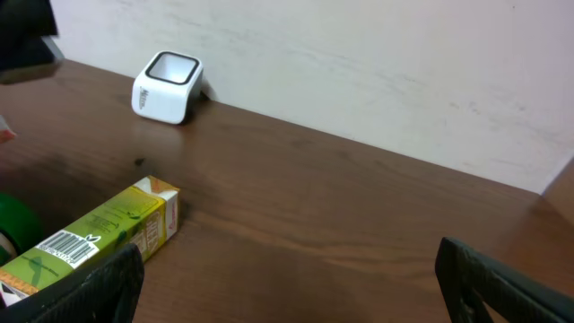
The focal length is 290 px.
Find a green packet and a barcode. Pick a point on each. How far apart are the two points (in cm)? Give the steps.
Green packet: at (134, 219), depth ≈ 22.9 cm
Barcode: at (66, 246), depth ≈ 19.3 cm
Difference in the image plane ≈ 3.0 cm
Depth difference = 22.9 − 19.3 = 3.6 cm
Straight-line distance = √(difference in the image plane² + depth difference²) = √(3.0² + 3.6²) = 4.7 cm
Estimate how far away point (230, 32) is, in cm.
54.9
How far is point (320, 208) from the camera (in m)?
0.396
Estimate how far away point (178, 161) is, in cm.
40.4
